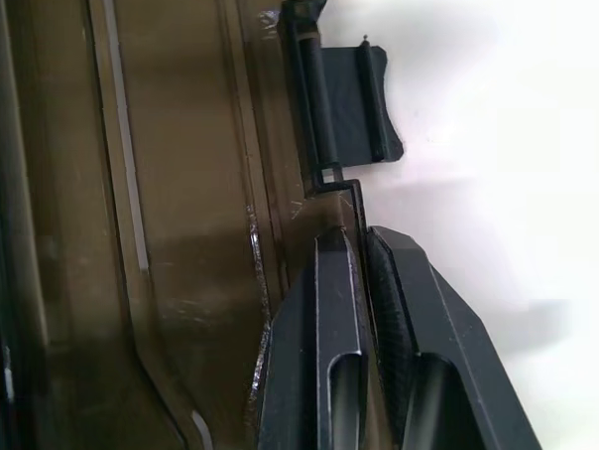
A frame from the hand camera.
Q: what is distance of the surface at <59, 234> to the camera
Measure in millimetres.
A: Somewhere near 89 mm.
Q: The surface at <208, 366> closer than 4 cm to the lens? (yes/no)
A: No.
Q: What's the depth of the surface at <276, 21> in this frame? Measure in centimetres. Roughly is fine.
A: I'd estimate 10 cm.
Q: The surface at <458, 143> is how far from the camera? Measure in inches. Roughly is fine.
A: It's roughly 5 in from the lens.
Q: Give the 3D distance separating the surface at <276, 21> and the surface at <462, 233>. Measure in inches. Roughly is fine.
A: It comes to 3 in.
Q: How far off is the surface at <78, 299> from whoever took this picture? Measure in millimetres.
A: Its depth is about 88 mm.
